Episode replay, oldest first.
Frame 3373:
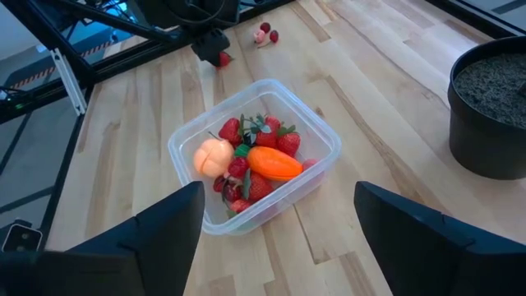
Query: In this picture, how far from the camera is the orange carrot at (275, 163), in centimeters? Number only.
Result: 31.8
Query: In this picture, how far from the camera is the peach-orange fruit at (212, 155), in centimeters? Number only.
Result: 34.1
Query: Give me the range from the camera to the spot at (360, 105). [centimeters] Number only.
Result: 38.3
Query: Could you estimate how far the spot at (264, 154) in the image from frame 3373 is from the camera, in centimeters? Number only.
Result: 32.5
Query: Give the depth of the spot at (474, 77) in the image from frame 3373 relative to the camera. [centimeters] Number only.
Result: 25.5
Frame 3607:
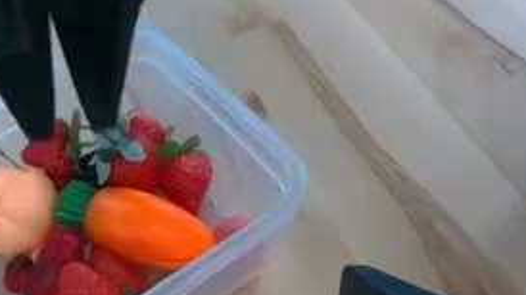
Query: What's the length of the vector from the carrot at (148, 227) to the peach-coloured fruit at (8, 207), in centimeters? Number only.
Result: 8.0
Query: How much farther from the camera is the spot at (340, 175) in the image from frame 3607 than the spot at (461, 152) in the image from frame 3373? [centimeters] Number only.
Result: 8.3
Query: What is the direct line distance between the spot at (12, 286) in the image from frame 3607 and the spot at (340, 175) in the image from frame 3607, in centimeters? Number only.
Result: 19.1
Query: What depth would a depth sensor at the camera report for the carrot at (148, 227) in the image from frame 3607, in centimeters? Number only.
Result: 31.1
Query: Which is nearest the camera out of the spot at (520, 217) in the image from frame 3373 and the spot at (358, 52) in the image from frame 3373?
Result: spot at (520, 217) in the image from frame 3373
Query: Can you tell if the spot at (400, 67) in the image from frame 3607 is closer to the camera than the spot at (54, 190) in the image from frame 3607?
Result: Nope.
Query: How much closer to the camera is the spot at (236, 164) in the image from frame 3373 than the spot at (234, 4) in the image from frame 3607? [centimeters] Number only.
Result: 14.3
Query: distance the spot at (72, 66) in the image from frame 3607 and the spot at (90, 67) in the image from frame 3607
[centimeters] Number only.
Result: 1.0
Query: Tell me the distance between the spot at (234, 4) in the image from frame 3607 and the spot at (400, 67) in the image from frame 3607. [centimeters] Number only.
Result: 13.4
